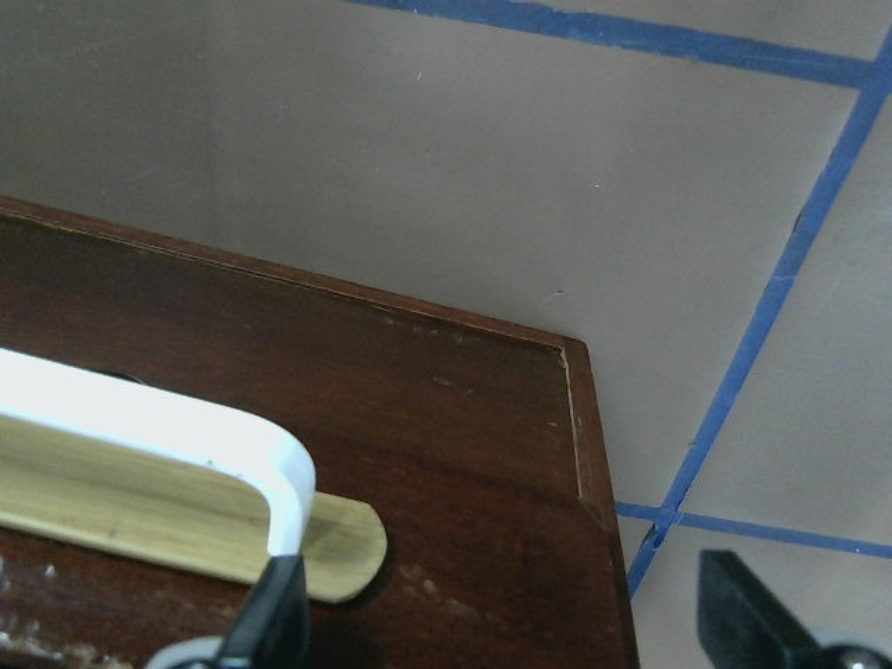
What's the straight-line gap from fingertip to the white handle? (Unit: millimetres) -> About 93 mm
